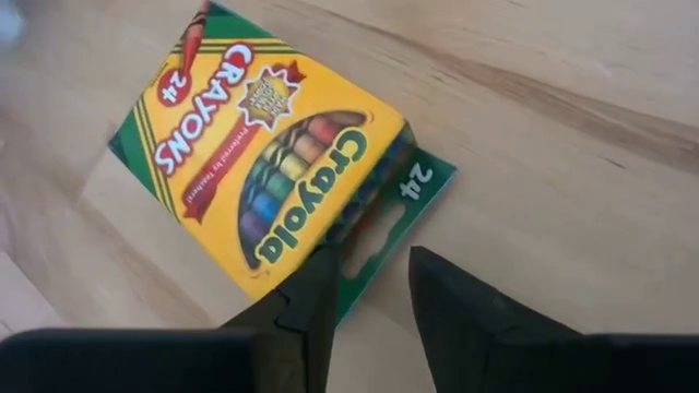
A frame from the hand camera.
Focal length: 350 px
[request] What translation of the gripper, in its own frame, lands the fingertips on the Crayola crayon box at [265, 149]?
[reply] left by 36 millimeters, up by 32 millimeters and forward by 12 millimeters
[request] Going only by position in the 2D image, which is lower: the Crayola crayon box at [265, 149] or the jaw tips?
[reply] the jaw tips
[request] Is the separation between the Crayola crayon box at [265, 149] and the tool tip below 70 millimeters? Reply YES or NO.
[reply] YES
